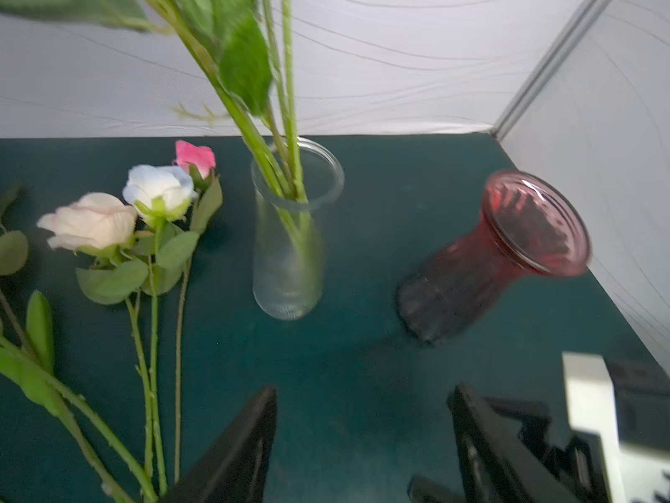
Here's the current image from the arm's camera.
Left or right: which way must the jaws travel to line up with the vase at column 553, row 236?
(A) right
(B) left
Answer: A
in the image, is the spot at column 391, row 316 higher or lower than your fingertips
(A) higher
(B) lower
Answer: A
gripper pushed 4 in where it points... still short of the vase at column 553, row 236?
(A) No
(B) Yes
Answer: B
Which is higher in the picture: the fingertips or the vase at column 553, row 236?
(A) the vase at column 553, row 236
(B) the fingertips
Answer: A
